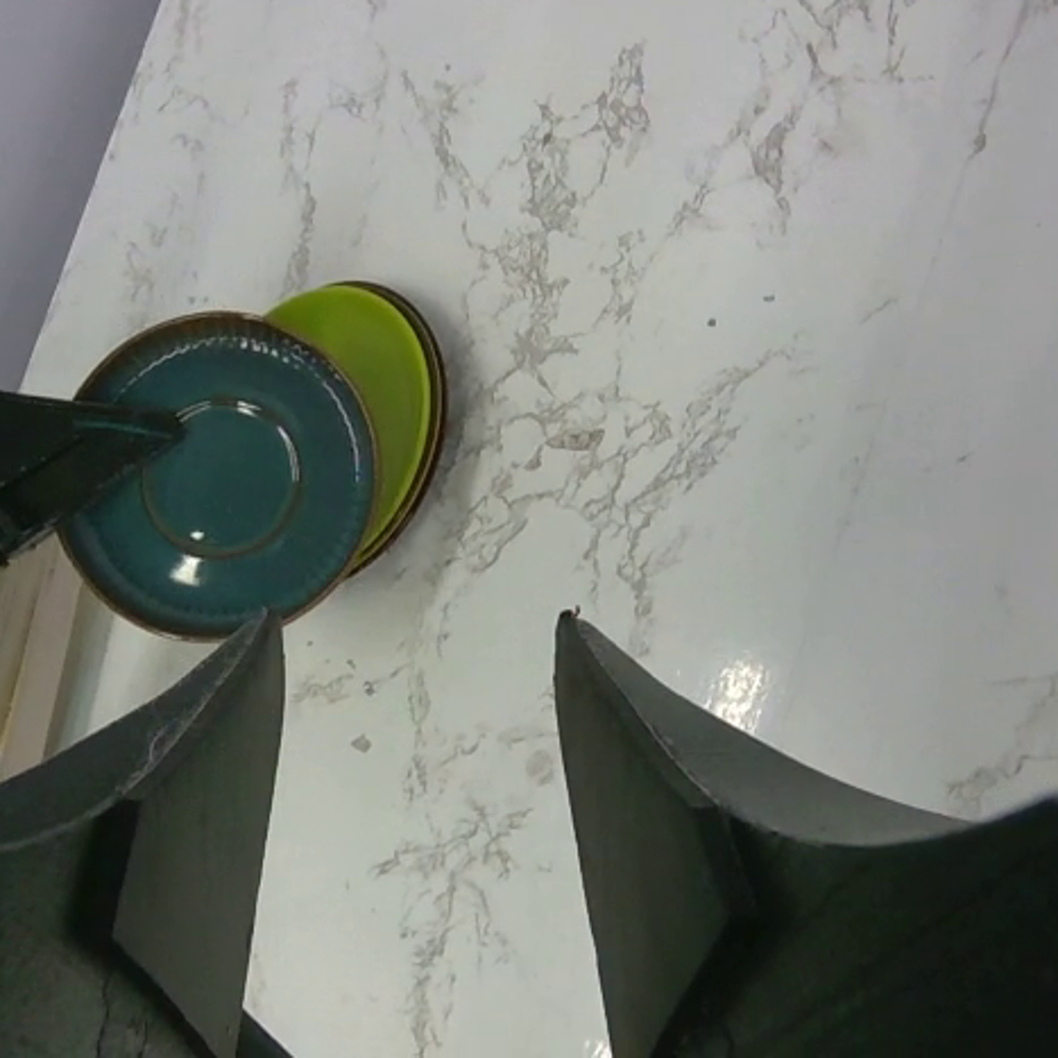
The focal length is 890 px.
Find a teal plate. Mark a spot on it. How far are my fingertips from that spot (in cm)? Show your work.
Where the fingertips would meet: at (419, 640), depth ≈ 14.9 cm
Teal plate: at (245, 519), depth ≈ 38.3 cm
Forward = object depth - fingertip depth = 38.3 - 14.9 = 23.4 cm
Right of the fingertips ≈ -7.8 cm
Down from the fingertips ≈ -1.9 cm
Total distance = √(forward² + right² + down²) = √(23.4² + (-7.8)² + (-1.9)²) = 24.7 cm
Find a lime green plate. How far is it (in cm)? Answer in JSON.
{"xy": [356, 327], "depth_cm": 43.6}
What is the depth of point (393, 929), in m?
0.376
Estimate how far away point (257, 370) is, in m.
0.387
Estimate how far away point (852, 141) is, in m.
0.331
